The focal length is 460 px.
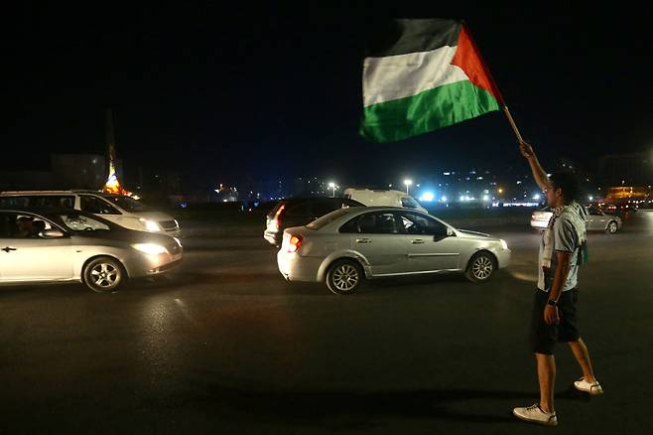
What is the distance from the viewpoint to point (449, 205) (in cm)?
4150

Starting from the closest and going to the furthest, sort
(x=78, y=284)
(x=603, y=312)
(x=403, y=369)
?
(x=403, y=369), (x=603, y=312), (x=78, y=284)

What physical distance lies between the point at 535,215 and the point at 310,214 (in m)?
11.5

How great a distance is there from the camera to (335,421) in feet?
12.0

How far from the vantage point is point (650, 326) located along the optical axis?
608cm

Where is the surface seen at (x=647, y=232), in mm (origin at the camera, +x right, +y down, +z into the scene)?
(13561, 650, 19438)

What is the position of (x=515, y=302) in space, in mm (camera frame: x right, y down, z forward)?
(3041, 1365, 7402)

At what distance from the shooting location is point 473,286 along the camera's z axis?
8.55 meters

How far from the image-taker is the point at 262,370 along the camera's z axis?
466 cm

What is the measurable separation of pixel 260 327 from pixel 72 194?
1053cm

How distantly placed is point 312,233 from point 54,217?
4.91 metres

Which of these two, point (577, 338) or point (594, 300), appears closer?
point (577, 338)

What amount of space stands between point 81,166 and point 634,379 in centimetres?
6728

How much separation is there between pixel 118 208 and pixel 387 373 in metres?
12.1

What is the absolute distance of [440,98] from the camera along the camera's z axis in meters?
5.23

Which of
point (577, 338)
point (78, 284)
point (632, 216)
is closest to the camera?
point (577, 338)

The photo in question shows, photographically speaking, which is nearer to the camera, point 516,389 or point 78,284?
point 516,389

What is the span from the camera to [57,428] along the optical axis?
140 inches

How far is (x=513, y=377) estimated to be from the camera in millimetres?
4453

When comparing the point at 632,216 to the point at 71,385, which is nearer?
the point at 71,385

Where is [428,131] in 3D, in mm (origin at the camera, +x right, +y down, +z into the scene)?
(1167, -985, 5277)

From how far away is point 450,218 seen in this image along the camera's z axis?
27344 millimetres

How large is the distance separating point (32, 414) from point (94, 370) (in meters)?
0.93
